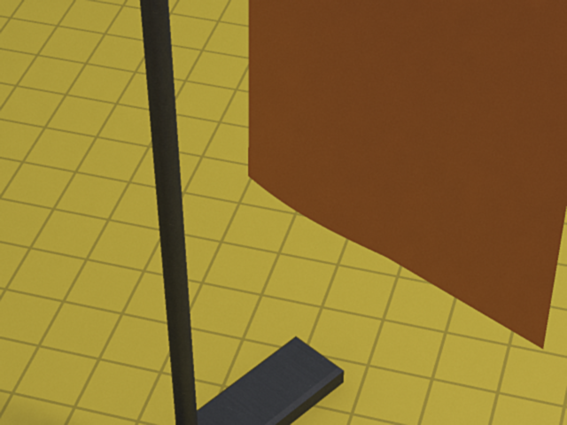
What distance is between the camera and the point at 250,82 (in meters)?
0.448

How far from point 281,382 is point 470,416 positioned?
8.5 cm

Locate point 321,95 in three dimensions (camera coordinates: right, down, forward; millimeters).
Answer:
(11, -33, 425)

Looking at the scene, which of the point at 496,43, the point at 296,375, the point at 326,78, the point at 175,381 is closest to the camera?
the point at 496,43

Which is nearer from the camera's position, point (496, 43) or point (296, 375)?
point (496, 43)

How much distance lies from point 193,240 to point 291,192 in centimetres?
30.1

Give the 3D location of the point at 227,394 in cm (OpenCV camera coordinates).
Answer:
(-2.5, 8.0, 66.3)

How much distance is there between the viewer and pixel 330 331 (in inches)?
27.84

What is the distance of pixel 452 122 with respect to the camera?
1.305ft

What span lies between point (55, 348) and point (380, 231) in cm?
29.8

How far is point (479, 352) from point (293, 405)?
9.5 cm

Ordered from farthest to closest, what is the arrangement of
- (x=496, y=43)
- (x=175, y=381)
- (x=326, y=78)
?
(x=175, y=381) > (x=326, y=78) > (x=496, y=43)

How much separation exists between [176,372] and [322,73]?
0.704 feet

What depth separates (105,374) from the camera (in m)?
0.688

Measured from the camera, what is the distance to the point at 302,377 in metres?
0.670

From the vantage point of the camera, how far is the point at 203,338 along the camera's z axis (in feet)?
2.311

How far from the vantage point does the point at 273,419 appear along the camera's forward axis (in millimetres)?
653

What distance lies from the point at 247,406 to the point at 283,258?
107 mm

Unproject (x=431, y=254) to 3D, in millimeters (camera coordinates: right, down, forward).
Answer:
(42, 12, 430)

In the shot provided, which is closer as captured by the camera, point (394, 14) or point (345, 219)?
point (394, 14)

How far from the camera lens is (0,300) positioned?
72.4 centimetres

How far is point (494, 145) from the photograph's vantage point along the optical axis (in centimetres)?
39.0
